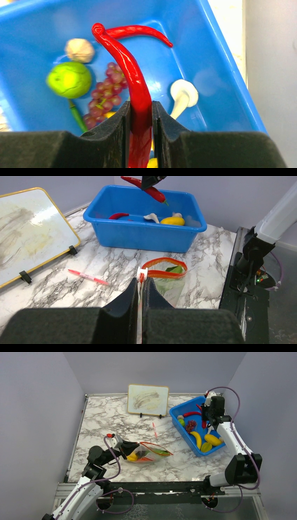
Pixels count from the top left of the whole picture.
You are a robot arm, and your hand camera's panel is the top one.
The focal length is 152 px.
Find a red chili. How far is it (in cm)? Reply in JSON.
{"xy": [130, 70], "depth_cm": 12.3}
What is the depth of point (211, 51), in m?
0.238
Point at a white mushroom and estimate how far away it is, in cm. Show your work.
Location: (184, 94)
Opposite edges: (171, 86), (187, 107)
Size in the image = √((187 - 171)² + (107 - 86)²) = 26 px
Physical size ≈ 5.4 cm
Depth = focal length × physical size / size in the image = 152 × 5.4 / 26 = 31.6 cm
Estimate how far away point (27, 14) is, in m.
0.192
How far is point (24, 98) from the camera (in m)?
0.201
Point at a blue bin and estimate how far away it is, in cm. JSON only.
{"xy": [220, 59], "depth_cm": 22.9}
